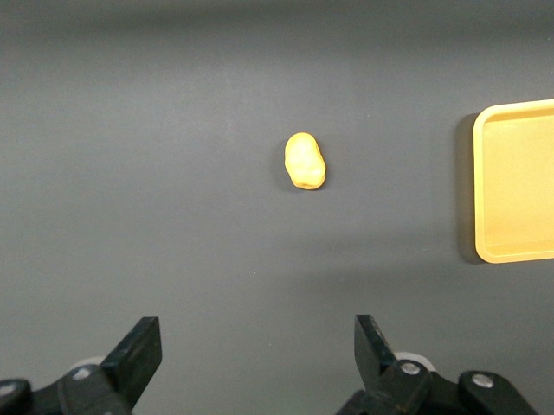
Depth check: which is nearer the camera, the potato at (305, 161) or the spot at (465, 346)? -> Going with the potato at (305, 161).
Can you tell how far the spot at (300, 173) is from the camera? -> The spot at (300, 173) sits about 55 cm away.
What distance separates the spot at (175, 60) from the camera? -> Its depth is about 56 cm.
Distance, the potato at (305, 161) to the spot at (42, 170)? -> It's about 48 cm.
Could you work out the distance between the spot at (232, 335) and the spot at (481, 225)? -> About 49 cm, straight-line.
